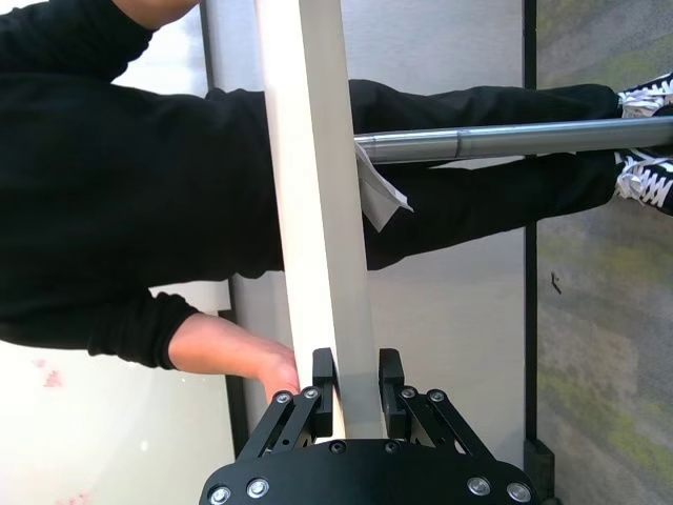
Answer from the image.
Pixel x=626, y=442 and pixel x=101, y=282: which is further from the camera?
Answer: Pixel x=626, y=442.
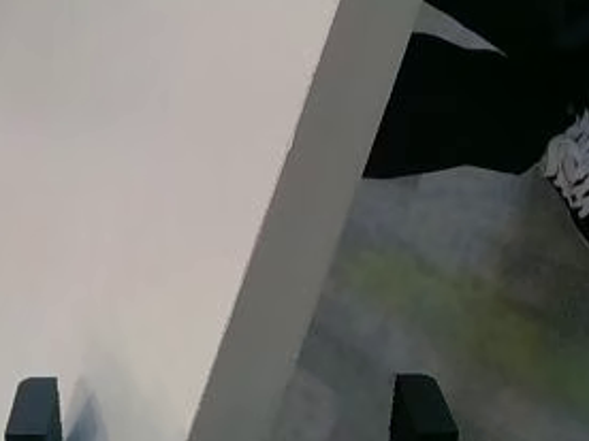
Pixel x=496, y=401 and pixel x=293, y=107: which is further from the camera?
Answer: Pixel x=496, y=401.
